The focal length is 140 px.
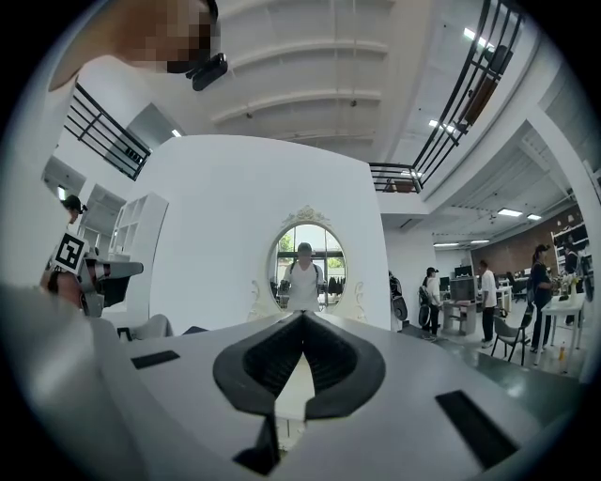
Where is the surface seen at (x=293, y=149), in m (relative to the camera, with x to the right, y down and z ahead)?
(-0.072, -0.783, 1.088)

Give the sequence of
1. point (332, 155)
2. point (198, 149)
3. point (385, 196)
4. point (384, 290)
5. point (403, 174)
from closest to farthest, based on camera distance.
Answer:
point (384, 290) < point (332, 155) < point (198, 149) < point (385, 196) < point (403, 174)

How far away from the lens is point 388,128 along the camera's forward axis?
10.507 ft

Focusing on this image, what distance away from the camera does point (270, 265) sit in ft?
2.758

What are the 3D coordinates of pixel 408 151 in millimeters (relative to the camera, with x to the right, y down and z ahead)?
(3551, -2979, 3572)

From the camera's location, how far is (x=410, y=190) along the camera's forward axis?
267.4 centimetres

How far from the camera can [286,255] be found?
854 millimetres

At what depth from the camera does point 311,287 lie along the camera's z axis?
0.787 metres

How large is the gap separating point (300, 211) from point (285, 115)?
185.45 inches

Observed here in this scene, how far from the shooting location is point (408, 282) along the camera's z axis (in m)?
3.222

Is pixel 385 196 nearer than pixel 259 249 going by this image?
No

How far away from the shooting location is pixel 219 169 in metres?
1.151

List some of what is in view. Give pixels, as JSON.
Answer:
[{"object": "mirror", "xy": [305, 267]}]

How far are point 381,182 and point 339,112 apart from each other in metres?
2.817

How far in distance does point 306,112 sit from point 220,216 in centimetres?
463.4

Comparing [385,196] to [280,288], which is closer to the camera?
[280,288]

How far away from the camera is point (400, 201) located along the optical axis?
240.3 centimetres

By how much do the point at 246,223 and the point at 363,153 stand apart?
5.769 metres
